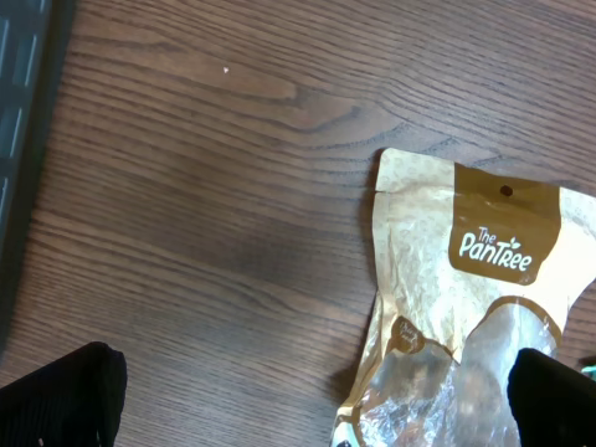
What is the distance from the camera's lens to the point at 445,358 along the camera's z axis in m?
0.22

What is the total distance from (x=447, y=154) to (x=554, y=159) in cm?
6.7

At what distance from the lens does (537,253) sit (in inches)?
9.10

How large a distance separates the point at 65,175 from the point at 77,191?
1.2 centimetres

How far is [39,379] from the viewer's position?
0.244 ft

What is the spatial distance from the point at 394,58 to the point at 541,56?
0.09 m

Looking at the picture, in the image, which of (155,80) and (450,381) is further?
(155,80)

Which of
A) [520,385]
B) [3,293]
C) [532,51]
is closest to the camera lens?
[520,385]

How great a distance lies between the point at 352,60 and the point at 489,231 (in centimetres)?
12.8

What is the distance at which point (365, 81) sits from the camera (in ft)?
0.79

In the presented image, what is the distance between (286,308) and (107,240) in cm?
12.3

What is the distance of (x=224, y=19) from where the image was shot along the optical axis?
0.24 meters

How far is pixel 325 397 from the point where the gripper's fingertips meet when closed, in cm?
19.8

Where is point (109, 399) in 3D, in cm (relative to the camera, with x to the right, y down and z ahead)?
(-4.4, 4.2, 9.6)

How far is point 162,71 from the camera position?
0.806 feet

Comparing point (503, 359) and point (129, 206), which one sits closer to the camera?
point (503, 359)

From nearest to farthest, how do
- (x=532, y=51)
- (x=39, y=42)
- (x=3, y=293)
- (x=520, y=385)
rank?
(x=520, y=385) → (x=39, y=42) → (x=532, y=51) → (x=3, y=293)

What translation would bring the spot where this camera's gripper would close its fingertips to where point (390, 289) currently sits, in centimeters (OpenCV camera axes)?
(5.2, 0.5, 13.9)

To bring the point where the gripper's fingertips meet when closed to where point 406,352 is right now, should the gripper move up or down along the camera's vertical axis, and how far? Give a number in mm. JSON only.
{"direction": "down", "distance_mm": 42}

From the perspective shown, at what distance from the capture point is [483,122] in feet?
0.80

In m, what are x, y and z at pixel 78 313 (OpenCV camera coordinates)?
(-0.145, 0.060, 0.271)

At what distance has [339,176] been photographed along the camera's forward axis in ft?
0.82

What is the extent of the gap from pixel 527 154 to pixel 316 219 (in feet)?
0.45

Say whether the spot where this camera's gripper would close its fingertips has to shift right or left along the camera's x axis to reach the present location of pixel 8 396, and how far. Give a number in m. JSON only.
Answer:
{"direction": "left", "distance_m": 0.051}

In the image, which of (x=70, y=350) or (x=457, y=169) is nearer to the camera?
(x=457, y=169)

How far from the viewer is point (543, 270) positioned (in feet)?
0.77

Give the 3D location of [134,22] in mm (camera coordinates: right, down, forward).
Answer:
(-97, -119, 242)
